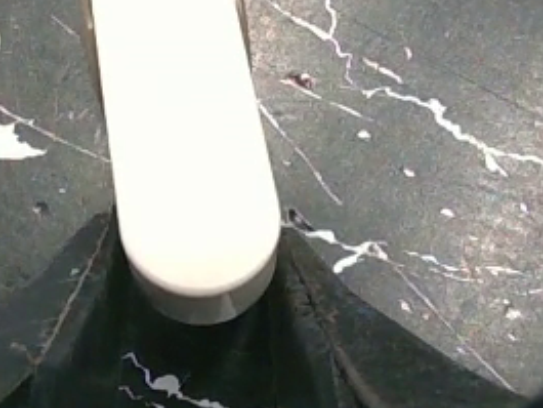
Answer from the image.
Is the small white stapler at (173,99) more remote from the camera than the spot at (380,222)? no
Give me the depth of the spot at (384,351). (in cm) Estimated at 8.8 cm.
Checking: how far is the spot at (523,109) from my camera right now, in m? Approximately 0.160 m.
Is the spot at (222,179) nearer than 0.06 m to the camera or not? no
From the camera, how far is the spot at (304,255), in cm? 13.3 cm or so.
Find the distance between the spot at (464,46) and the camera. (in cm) That's 15.9 cm.
